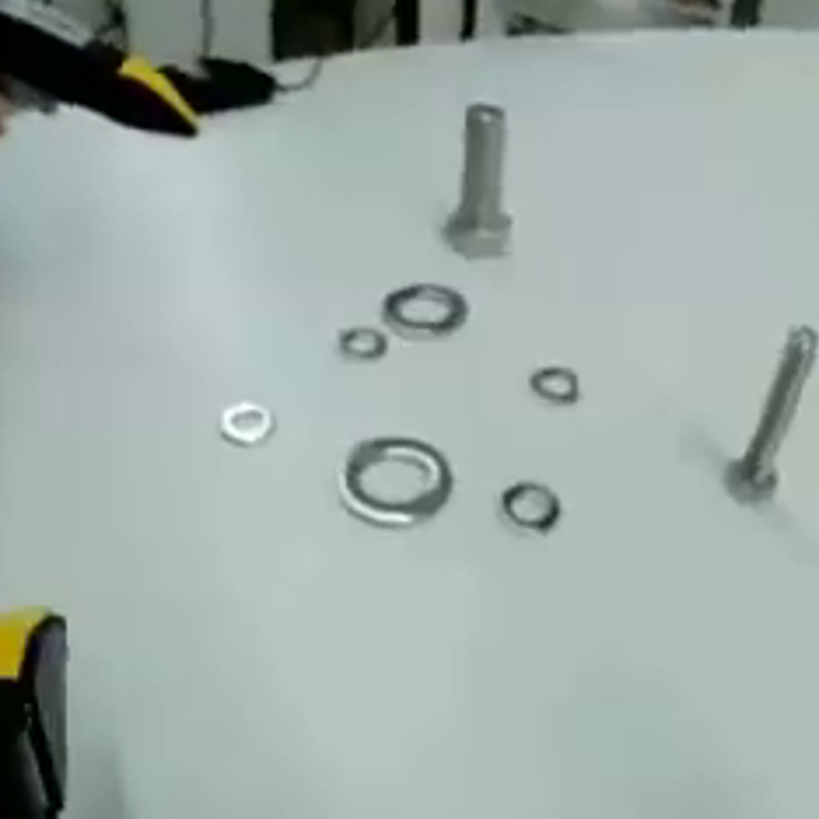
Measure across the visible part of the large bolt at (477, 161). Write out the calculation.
True size ≈ 6.9 cm
Endpoints: (477, 106), (477, 257)
Size in the image = 257 − 106 = 151 px
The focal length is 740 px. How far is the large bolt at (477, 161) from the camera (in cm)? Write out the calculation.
Distance from the camera = focal length × true size ÷ size in the image = 740 × 6.9 ÷ 151 = 33.8 cm
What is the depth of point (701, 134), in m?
0.512
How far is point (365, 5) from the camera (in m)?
2.198
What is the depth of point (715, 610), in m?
0.188
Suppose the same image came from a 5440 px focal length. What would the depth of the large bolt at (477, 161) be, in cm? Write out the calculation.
Distance from the camera = focal length × true size ÷ size in the image = 5440 × 6.9 ÷ 151 = 248.6 cm
